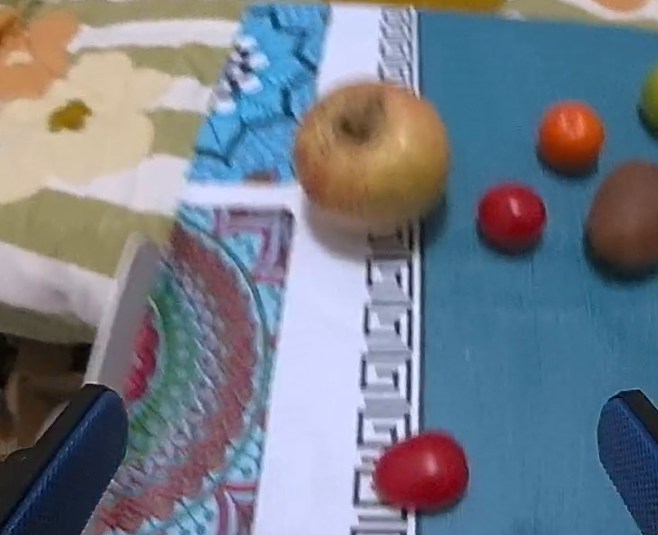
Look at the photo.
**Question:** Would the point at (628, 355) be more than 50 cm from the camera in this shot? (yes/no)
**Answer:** No

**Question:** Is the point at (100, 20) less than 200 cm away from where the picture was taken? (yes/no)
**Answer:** Yes

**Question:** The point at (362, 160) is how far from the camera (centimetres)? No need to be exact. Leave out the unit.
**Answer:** 23

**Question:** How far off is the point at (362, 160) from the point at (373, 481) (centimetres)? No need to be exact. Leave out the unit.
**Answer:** 13

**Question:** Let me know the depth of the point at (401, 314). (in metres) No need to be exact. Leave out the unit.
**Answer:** 0.25

